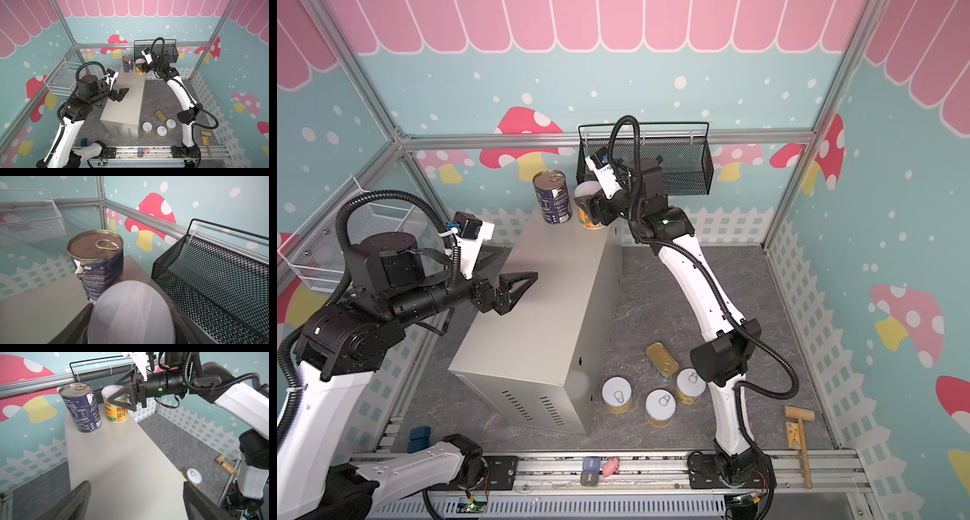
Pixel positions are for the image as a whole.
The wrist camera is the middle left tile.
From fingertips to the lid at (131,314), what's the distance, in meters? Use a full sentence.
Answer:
The gap from the gripper tips to the lid at (131,314) is around 0.011 m.
